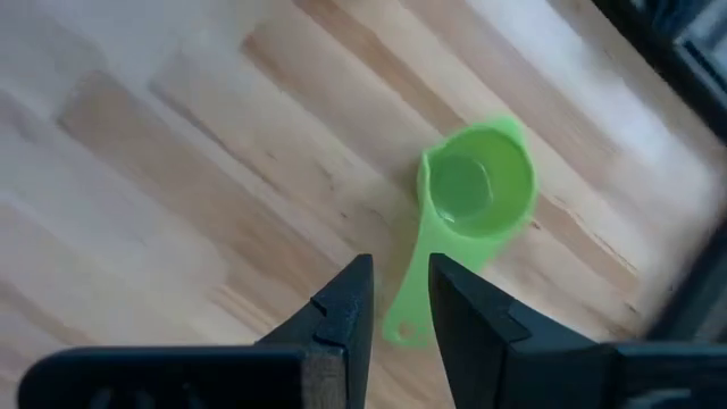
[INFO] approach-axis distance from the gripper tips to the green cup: 12 cm.
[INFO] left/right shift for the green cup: Right 5 cm.
